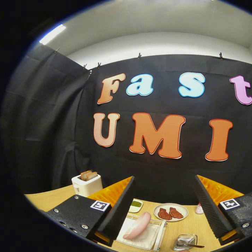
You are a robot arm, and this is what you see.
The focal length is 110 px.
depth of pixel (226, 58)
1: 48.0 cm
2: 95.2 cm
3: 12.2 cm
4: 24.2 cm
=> 1: 48.0 cm
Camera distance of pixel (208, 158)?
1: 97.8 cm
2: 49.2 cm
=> 2: 49.2 cm
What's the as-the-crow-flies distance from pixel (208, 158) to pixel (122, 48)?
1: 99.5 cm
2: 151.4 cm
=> 2: 151.4 cm
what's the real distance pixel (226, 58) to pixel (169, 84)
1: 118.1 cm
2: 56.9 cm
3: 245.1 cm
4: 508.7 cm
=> 2: 56.9 cm
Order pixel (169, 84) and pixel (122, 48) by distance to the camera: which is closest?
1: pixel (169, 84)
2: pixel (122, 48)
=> 1: pixel (169, 84)
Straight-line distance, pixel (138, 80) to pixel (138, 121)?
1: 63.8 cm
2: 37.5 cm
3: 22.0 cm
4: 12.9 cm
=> 2: 37.5 cm
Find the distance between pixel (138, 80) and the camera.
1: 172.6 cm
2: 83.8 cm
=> 2: 83.8 cm
